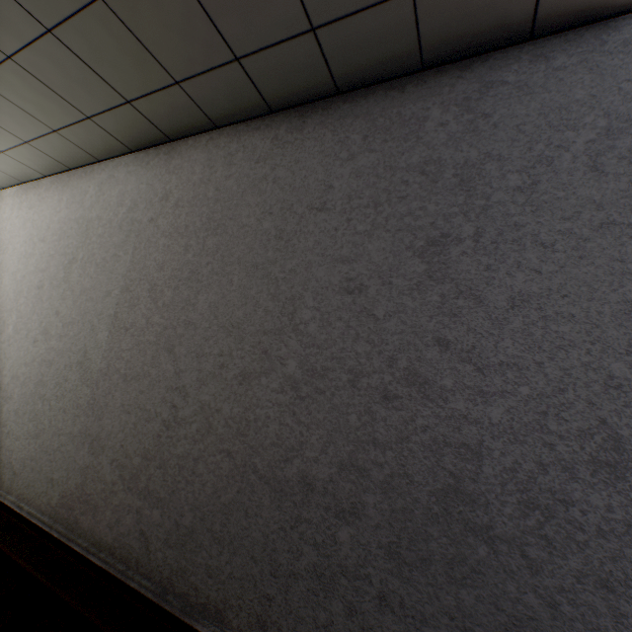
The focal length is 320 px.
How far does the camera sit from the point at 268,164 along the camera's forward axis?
6.91 feet

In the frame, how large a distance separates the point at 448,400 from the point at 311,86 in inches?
77.8

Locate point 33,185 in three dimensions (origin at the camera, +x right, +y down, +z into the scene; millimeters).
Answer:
(-3263, -1509, 3645)

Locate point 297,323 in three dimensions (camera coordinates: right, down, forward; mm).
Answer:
(-99, 40, 1706)

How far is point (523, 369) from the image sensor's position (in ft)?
4.03

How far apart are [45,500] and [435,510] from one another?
102 inches

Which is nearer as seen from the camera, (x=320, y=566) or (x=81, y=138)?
(x=320, y=566)

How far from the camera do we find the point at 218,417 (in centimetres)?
177

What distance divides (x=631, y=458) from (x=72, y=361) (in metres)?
3.28

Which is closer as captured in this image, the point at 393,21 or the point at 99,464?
the point at 393,21

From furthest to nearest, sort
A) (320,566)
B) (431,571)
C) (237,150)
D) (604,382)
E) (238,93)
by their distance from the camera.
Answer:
(237,150) > (238,93) > (320,566) > (431,571) > (604,382)

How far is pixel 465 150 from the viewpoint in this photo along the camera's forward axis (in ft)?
5.09

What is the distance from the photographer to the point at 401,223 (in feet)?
5.24

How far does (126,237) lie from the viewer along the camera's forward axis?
2.59 meters

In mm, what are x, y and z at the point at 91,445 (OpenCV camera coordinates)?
(-1526, 882, 2146)

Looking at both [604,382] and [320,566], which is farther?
[320,566]

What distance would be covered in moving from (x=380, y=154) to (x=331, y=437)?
4.98ft

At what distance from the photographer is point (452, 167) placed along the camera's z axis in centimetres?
156

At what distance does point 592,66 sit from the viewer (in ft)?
4.59

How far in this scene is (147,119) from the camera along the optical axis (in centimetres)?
245

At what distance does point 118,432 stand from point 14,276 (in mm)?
2481

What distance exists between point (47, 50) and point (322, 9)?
1.79 meters

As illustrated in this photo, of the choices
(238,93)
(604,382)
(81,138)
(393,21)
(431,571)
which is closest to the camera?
(604,382)
